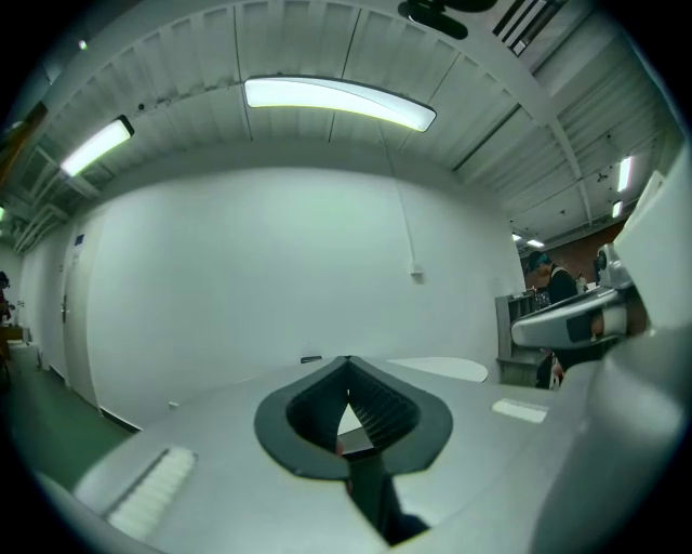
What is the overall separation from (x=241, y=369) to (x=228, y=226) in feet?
2.87

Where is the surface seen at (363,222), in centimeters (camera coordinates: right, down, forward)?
(12.8, -37.0, 109.0)

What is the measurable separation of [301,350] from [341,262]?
0.56m

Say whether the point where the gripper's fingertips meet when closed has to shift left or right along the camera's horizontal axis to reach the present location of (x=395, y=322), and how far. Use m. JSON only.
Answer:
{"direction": "right", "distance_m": 0.304}

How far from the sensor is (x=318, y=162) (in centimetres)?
115.0

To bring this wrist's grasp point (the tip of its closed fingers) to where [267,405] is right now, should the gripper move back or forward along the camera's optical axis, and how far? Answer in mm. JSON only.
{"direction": "back", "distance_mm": 59}

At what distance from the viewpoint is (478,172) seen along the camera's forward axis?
1.30 metres

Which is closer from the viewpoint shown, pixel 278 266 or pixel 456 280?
pixel 278 266

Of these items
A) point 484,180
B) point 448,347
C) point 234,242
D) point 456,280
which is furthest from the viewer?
point 484,180

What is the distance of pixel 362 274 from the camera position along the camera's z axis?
100.4 cm

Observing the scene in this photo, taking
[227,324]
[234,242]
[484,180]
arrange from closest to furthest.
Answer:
[227,324]
[234,242]
[484,180]

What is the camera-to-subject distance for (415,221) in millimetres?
1187

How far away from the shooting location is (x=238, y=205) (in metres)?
0.95

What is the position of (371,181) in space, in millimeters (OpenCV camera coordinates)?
(211, -764, 1198)

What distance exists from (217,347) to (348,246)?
3.260 feet

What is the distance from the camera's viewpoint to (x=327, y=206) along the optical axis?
1.07 meters

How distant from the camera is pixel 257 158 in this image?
3.488 ft

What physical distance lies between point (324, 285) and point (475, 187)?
2170 mm

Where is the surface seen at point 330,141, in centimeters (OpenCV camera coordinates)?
(-13.7, -123.9, 124.5)

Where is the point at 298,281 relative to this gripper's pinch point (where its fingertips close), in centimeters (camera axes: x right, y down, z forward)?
(-27.5, -1.8, 80.8)

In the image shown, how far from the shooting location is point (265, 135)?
1.12 meters

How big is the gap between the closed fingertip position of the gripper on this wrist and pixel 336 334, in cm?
83.4

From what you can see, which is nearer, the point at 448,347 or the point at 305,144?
the point at 448,347

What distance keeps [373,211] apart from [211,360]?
4.654ft

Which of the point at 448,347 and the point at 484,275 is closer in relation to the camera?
the point at 448,347

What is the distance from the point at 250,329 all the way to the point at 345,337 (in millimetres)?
537

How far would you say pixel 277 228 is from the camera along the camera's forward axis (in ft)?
3.16
